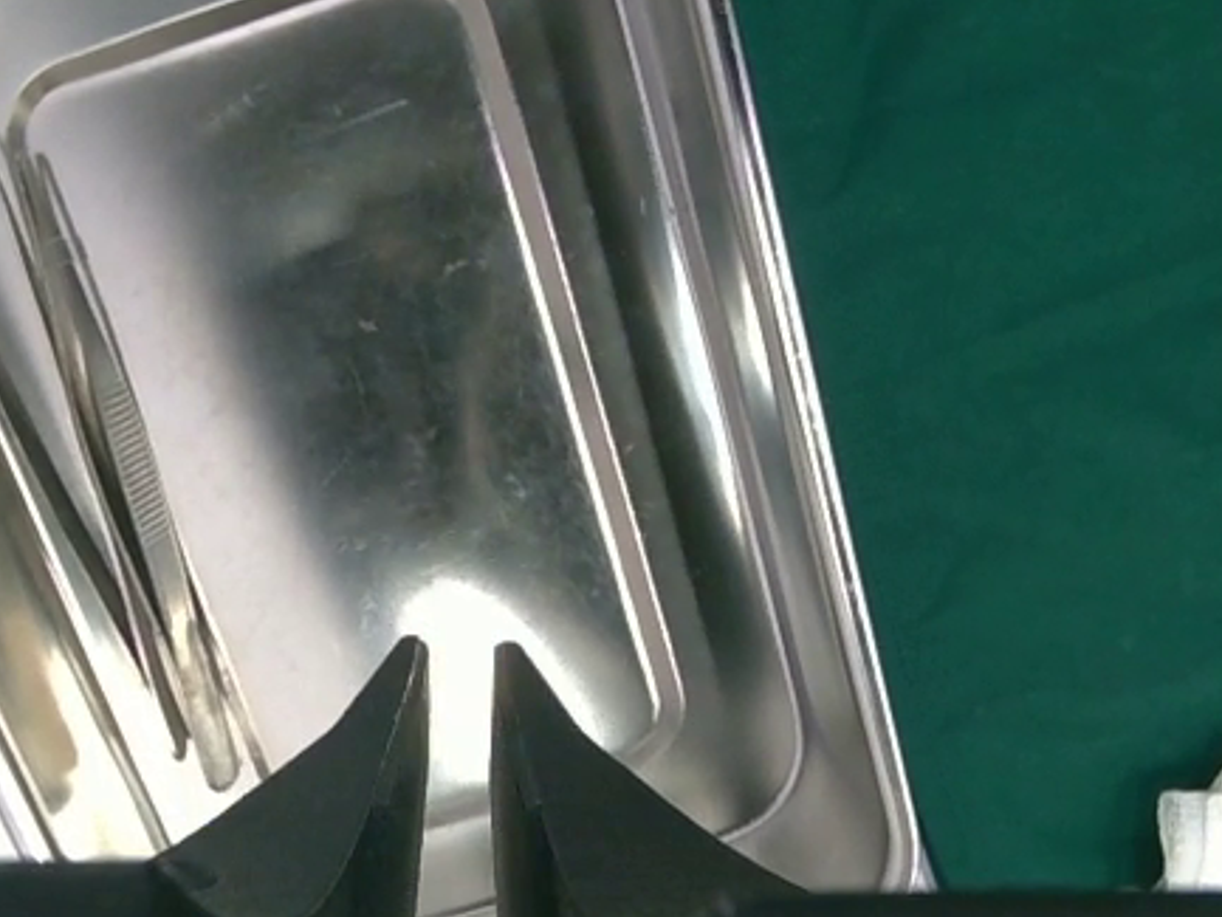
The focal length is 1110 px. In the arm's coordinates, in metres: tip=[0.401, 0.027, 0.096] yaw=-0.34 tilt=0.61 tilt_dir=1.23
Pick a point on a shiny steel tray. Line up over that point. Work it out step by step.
Shiny steel tray: at (249, 229)
Going straight down, the gripper lands at: (460, 520)
Gap right in the picture ≈ -0.041 m
Gap up in the picture ≈ 0.059 m
Picture right, in the arm's axes = (cos(yaw), sin(yaw)) = (cos(-0.34), sin(-0.34)) = (0.943, -0.333)
Picture up, in the arm's axes = (-sin(yaw), cos(yaw)) = (0.333, 0.943)
Move = gap right × picture right + gap up × picture up = -0.041 × (0.943, -0.333) + 0.059 × (0.333, 0.943) = (-0.019, 0.069) m
Goal = tip + move = (0.401, 0.027) + (-0.019, 0.069) = (0.382, 0.096) m
Length of the move = √((-0.019)² + 0.069²) = 0.072 m
Already lined up (within 0.02 m)? 0.072 ≥ 0.02, so no
